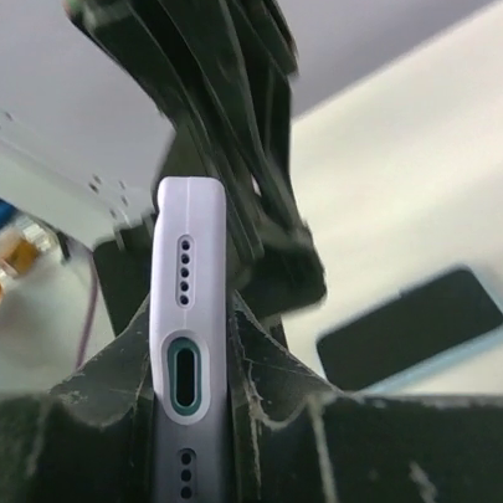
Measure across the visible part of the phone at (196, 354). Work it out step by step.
True size: about 1.2 cm
Edges: (149, 355), (226, 354)
Size in pixels = sqrt((226 - 149)^2 + (355 - 354)^2) = 77 px
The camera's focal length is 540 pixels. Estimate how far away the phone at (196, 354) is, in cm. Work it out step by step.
Distance from the camera = focal length * true size / size in pixels = 540 * 1.2 / 77 = 8.4 cm
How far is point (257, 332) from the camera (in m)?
0.106
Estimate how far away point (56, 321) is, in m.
0.755
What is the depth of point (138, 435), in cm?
6.5
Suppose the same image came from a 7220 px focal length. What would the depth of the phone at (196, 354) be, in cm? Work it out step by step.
Distance from the camera = focal length * true size / size in pixels = 7220 * 1.2 / 77 = 112.5 cm
